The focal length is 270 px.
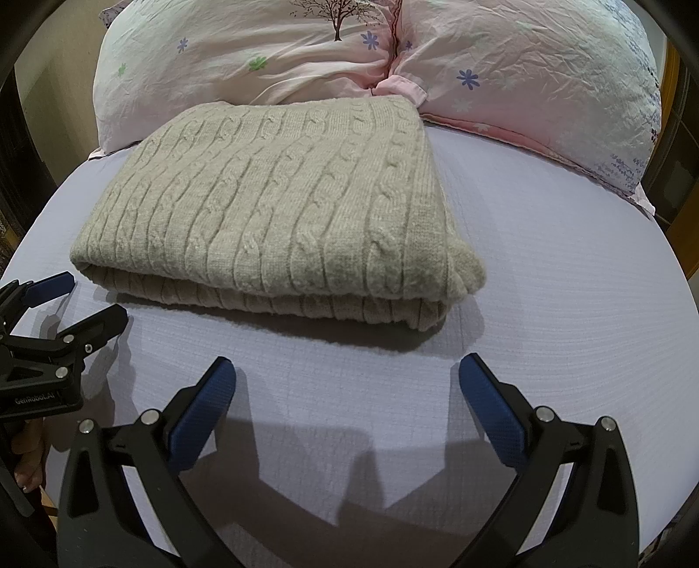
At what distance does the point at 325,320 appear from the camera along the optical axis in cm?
13.2

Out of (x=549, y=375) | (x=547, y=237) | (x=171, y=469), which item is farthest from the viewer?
(x=547, y=237)

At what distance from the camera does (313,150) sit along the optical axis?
0.127m

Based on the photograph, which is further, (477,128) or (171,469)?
(477,128)

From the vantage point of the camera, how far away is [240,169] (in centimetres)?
12.0

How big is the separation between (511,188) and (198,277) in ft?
0.828

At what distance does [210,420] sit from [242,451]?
2.8cm

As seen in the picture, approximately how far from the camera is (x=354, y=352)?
0.124 meters

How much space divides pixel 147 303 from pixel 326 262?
0.130 meters

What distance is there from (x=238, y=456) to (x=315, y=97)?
0.317 metres

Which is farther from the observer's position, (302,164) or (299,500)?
(302,164)

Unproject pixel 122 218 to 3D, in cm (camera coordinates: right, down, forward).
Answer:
(-11.9, -3.9, 10.5)

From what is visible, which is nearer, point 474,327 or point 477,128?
point 474,327

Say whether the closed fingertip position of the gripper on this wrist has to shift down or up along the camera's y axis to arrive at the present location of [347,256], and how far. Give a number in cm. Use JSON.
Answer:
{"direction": "up", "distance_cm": 4.8}

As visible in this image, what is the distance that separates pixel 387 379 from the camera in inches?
4.57

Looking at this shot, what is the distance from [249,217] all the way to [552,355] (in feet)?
0.569

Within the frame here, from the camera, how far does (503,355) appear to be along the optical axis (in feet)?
0.389

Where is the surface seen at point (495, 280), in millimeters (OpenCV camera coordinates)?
(93, -6, 145)

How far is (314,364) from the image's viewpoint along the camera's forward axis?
0.397 feet

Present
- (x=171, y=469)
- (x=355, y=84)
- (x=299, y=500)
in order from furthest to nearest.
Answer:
1. (x=355, y=84)
2. (x=299, y=500)
3. (x=171, y=469)

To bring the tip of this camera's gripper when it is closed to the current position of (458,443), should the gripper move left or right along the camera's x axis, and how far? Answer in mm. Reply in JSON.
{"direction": "right", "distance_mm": 50}

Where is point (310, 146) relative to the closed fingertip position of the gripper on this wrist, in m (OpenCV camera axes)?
(-0.019, -0.114, 0.001)

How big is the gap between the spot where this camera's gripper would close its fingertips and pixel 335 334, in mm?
16

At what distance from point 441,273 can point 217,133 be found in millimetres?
164

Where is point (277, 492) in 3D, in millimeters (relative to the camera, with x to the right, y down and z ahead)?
(-28, 86, 87)

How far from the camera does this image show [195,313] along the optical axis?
0.443ft

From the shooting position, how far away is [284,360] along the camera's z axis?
0.401 feet
